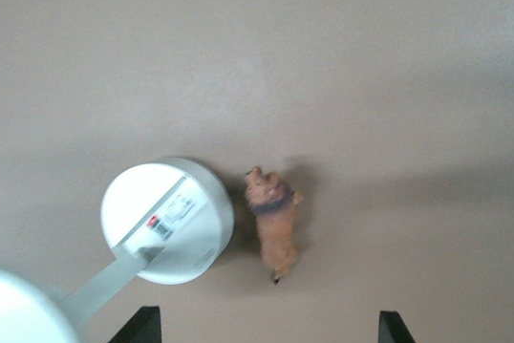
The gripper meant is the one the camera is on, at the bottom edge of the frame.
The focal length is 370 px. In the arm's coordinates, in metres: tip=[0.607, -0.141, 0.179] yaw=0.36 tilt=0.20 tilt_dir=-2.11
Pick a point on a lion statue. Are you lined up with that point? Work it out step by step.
Lion statue: pixel (274, 222)
Spot straight below the gripper: (314, 215)
Offset right in the image ≈ -0.025 m
Offset up in the image ≈ 0.010 m
Image right, in the arm's axes = (cos(yaw), sin(yaw)) = (cos(0.36), sin(0.36)) = (0.936, 0.352)
Image up, in the arm's axes = (-sin(yaw), cos(yaw)) = (-0.352, 0.936)
Move = offset right × image right + offset up × image up = -0.025 × (0.936, 0.352) + 0.010 × (-0.352, 0.936) = (-0.027, 0.001) m
Goal = tip + move = (0.607, -0.141) + (-0.027, 0.001) = (0.580, -0.140) m
Length of the move = √((-0.027)² + 0.001²) = 0.027 m
Lined up (within 0.02 m)? 0.027 ≥ 0.02, so no
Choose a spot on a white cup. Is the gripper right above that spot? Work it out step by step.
White cup: pixel (165, 222)
Spot straight below the gripper: (314, 215)
Offset right in the image ≈ -0.138 m
Offset up in the image ≈ -0.005 m
Image right, in the arm's axes = (cos(yaw), sin(yaw)) = (cos(0.36), sin(0.36)) = (0.936, 0.352)
Image up, in the arm's axes = (-sin(yaw), cos(yaw)) = (-0.352, 0.936)
Move = offset right × image right + offset up × image up = -0.138 × (0.936, 0.352) + (-0.005) × (-0.352, 0.936) = (-0.127, -0.053) m
Goal = tip + move = (0.607, -0.141) + (-0.127, -0.053) = (0.480, -0.194) m
Length of the move = √((-0.127)² + (-0.053)²) = 0.138 m
Lined up (within 0.02 m)? 0.138 ≥ 0.02, so no
